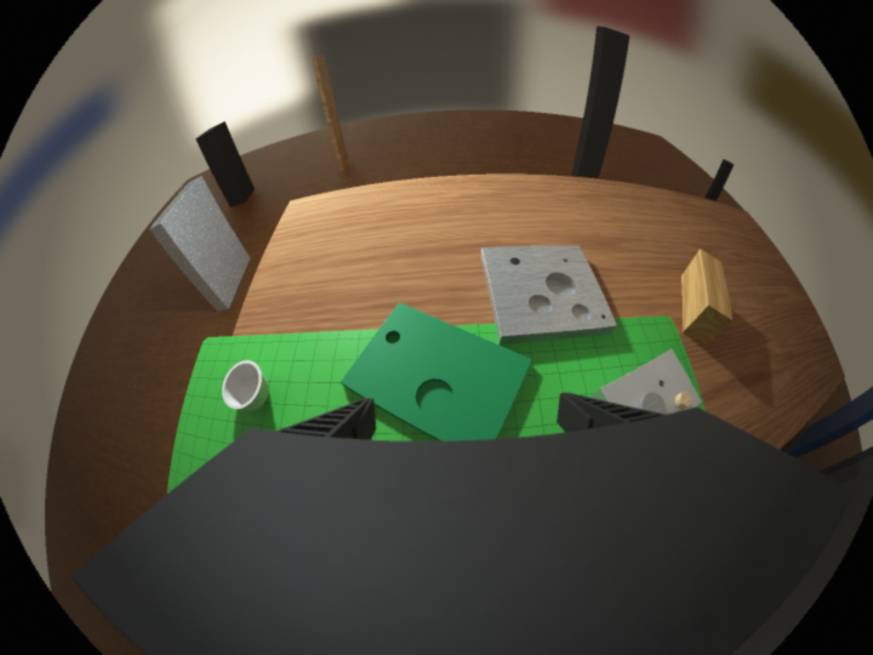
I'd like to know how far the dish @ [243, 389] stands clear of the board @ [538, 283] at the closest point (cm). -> 26.7
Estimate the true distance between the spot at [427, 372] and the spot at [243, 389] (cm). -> 23.1
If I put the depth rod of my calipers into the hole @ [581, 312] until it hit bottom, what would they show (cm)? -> 0.6
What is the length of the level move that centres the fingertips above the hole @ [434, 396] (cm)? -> 6.1
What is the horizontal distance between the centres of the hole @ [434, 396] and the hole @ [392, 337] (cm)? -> 8.3
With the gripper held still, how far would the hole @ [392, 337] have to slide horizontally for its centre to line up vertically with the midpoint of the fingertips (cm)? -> 14.4
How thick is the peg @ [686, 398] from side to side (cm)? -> 1.5
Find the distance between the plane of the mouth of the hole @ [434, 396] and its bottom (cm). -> 0.5
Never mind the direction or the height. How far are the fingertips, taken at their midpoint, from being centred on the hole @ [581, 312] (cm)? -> 20.7
